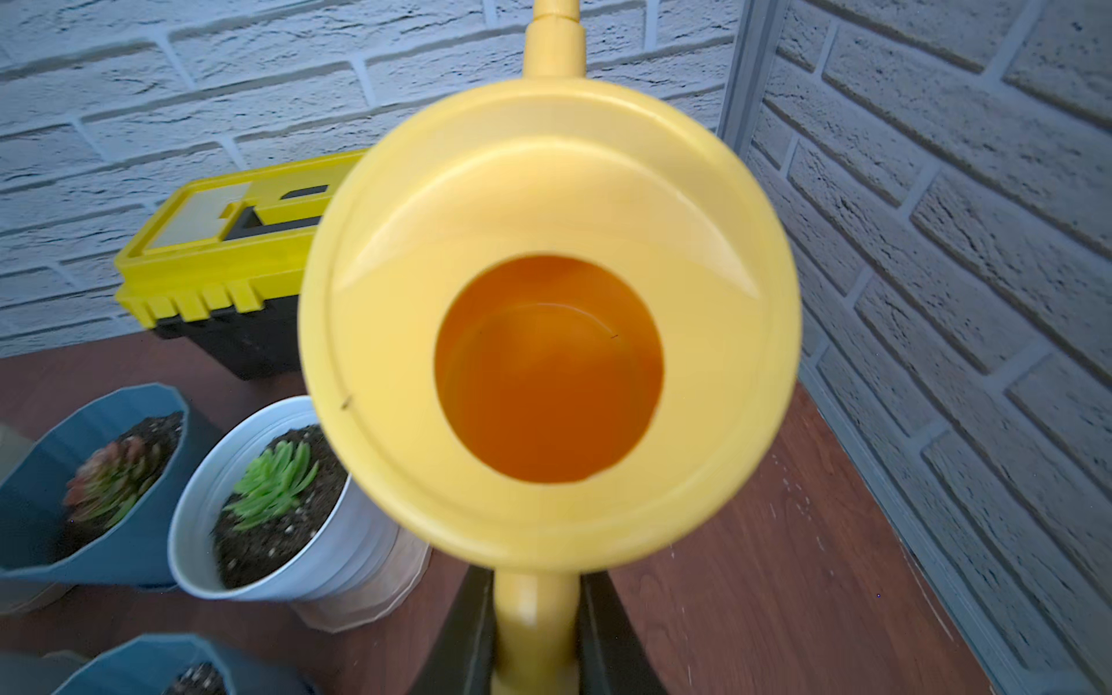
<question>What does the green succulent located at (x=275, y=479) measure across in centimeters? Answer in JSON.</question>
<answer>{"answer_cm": 4.4}</answer>
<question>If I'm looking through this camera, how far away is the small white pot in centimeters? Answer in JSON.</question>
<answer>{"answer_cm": 25.8}</answer>
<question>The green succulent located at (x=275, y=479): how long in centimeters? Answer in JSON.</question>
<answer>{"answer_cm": 6.7}</answer>
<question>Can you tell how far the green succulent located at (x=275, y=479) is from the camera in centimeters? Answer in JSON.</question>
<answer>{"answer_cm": 28.4}</answer>
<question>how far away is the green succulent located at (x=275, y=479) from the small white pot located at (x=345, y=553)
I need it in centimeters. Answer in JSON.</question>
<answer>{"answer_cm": 7.8}</answer>
